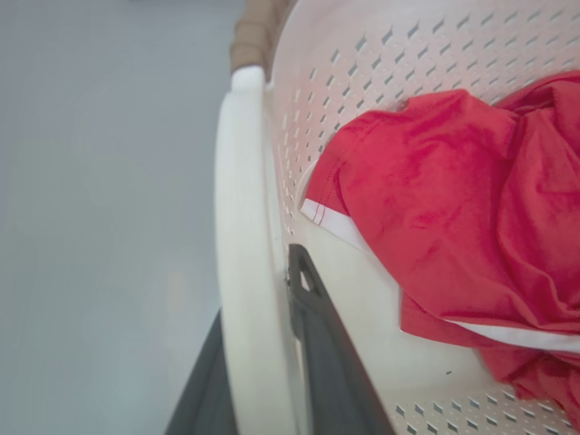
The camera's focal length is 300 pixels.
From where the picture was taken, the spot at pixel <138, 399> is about 208 millimeters away.
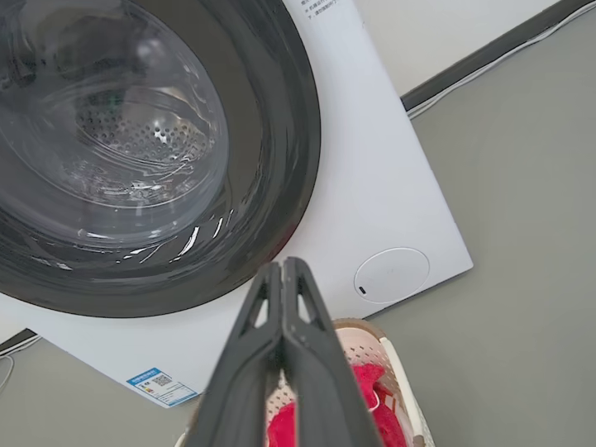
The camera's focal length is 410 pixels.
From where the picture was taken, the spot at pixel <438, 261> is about 612 millimeters away.
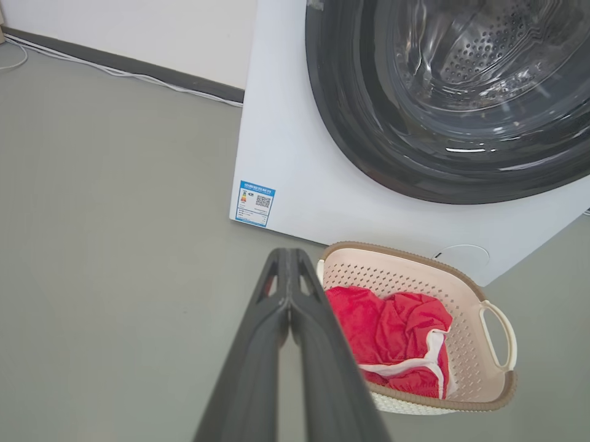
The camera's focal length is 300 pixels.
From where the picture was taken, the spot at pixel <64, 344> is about 480 millimeters away.
